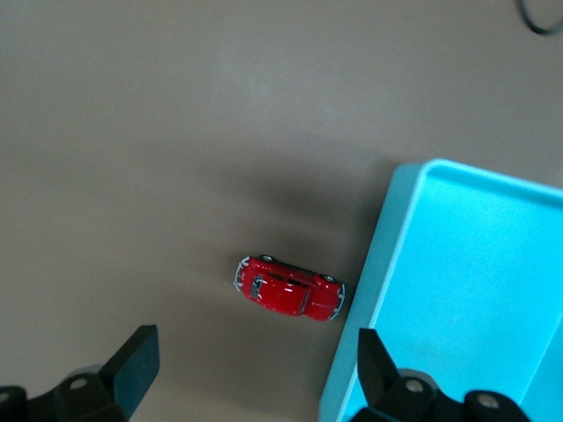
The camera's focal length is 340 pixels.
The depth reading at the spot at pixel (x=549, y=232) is 34.4 cm.
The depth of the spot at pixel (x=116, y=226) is 36.6 cm.
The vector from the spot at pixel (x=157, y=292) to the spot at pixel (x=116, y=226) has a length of 8.6 cm.
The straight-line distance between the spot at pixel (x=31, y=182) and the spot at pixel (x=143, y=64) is 17.7 cm.
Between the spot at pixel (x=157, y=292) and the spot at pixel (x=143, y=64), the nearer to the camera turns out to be the spot at pixel (x=143, y=64).
